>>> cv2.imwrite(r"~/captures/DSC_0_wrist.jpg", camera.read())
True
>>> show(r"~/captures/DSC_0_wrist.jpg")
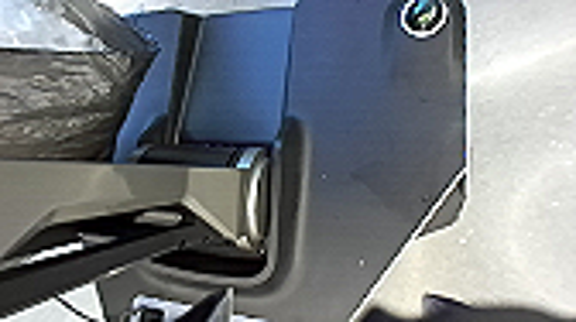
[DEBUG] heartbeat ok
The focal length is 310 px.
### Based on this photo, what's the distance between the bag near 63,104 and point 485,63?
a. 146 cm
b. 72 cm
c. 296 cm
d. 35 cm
b

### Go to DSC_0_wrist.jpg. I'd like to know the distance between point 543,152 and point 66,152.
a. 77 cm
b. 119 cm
a

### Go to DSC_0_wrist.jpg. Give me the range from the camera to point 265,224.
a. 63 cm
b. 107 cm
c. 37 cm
c

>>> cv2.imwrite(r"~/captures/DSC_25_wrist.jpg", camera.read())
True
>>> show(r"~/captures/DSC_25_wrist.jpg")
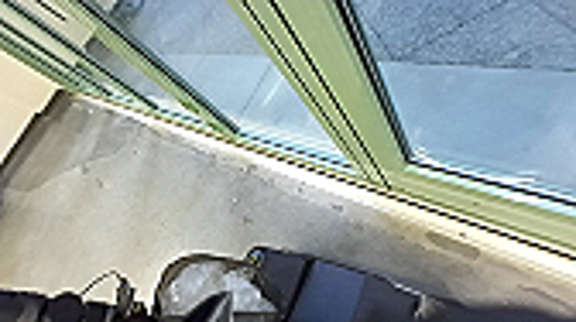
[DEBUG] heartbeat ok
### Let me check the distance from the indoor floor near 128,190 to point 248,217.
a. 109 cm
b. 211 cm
a

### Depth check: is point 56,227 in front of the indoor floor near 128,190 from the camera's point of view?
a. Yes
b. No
b

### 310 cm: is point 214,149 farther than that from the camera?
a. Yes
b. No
b

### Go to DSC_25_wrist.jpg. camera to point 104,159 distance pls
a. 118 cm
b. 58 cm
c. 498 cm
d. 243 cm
d

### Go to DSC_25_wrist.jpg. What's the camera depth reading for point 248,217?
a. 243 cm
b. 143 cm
b

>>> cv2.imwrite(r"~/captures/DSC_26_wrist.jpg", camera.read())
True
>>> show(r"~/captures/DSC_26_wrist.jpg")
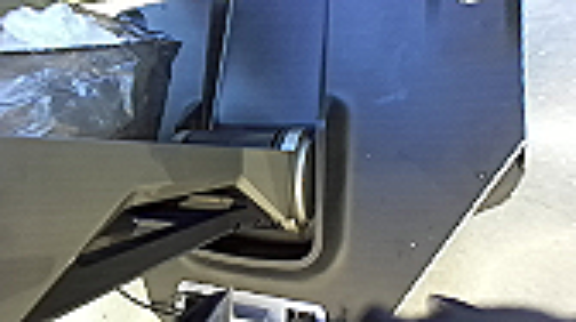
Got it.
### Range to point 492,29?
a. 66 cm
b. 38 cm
b

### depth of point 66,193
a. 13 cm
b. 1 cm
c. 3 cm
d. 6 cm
a

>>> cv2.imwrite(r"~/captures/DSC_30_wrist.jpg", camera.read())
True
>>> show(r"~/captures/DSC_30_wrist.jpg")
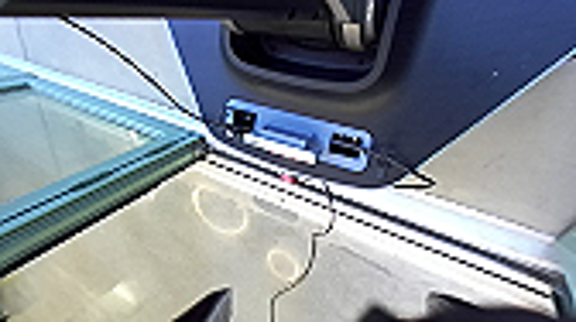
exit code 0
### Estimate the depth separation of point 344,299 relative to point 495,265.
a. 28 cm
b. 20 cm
a

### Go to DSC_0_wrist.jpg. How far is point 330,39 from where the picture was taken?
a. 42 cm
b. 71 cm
a

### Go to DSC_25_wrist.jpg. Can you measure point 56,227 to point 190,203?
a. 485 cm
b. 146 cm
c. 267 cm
b

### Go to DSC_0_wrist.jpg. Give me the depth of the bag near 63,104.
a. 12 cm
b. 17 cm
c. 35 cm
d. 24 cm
d

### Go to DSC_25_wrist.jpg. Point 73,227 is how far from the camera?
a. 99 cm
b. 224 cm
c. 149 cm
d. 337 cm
b

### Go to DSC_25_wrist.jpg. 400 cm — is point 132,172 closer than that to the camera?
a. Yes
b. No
a

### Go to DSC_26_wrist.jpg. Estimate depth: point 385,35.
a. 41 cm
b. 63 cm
a

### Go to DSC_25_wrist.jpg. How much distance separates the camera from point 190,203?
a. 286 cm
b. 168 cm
b

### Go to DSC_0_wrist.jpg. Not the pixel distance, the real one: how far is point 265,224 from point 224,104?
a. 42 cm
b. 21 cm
b

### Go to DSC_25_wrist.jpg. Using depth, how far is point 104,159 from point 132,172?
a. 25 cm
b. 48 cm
b

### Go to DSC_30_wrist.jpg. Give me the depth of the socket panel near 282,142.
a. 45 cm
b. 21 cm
a

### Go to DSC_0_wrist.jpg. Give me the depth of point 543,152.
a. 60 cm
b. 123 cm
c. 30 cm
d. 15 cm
a

